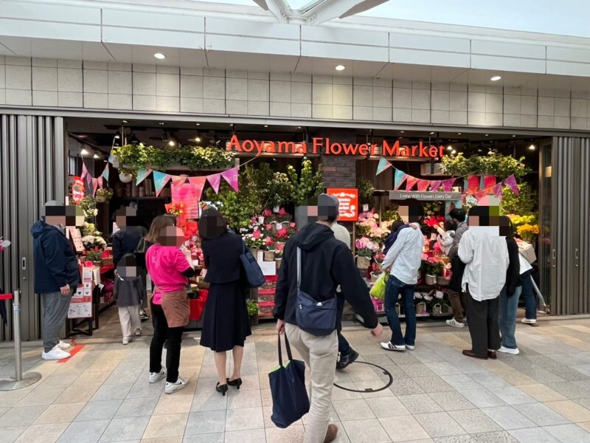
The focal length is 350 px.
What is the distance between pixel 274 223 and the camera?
5750 mm

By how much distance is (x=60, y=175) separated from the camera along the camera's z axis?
5078 mm

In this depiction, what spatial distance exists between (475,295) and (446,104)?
11.1 feet

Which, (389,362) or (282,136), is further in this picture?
(282,136)

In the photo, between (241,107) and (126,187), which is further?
(126,187)

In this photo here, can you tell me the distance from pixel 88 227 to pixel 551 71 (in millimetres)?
8060

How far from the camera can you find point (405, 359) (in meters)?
4.41

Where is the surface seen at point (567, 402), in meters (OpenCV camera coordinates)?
(2.63, 1.75, 3.41)

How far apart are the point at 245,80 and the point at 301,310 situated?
4.19m

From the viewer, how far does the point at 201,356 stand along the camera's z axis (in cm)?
452

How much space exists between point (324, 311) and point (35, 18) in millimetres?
5167

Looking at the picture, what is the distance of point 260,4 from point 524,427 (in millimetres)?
5247

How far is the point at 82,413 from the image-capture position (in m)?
3.21

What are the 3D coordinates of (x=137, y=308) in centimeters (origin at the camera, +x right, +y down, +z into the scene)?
(-229, 127, 514)

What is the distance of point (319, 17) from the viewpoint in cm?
495

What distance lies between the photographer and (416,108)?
5.95 m

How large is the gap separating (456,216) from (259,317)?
3.54 meters

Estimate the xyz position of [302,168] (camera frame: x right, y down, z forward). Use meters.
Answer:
(0.12, -0.93, 6.27)

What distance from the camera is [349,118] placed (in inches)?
228

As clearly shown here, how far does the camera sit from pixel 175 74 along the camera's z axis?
5336 mm

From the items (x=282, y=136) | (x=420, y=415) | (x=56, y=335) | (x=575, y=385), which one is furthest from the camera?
(x=282, y=136)

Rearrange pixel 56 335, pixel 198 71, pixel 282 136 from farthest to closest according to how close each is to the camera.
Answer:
pixel 282 136 > pixel 198 71 > pixel 56 335
